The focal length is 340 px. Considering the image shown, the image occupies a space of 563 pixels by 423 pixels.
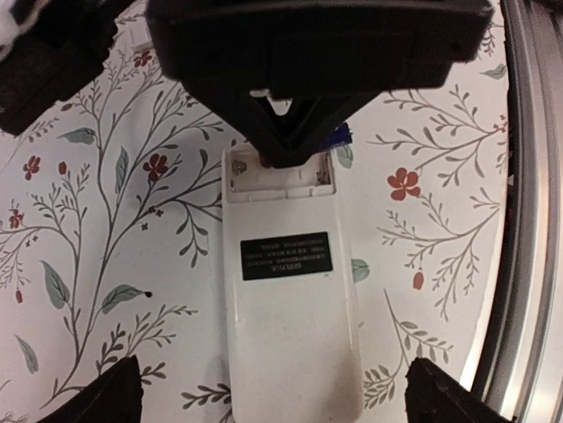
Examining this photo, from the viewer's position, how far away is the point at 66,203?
6.76 inches

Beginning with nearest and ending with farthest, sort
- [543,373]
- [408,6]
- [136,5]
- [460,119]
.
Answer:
[408,6]
[543,373]
[460,119]
[136,5]

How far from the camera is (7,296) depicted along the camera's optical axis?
15.5 centimetres

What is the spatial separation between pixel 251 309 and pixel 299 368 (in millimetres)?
31

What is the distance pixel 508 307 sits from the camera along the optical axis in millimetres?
148

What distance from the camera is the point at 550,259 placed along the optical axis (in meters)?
0.149

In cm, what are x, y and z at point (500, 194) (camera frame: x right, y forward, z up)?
(12.1, 16.2, 0.9)

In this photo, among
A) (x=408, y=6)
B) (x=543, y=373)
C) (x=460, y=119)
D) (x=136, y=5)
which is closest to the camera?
(x=408, y=6)

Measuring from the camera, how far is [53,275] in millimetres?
158

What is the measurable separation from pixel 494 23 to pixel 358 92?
0.802 feet

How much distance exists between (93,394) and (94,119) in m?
0.176

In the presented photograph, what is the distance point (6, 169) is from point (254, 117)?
7.80 inches

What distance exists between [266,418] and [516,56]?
0.281 meters

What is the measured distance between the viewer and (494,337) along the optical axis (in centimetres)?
14.4

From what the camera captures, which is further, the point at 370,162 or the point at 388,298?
the point at 370,162

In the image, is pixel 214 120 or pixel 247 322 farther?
pixel 214 120

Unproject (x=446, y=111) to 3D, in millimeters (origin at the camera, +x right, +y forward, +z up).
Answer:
(98, 180, 59)

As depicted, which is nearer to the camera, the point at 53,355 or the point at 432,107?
the point at 53,355

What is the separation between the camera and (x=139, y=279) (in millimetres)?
156

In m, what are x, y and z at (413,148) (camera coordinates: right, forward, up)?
(0.071, 0.173, 0.034)

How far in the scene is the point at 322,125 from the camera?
0.398 feet

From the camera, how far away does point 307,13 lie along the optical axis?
0.148 feet
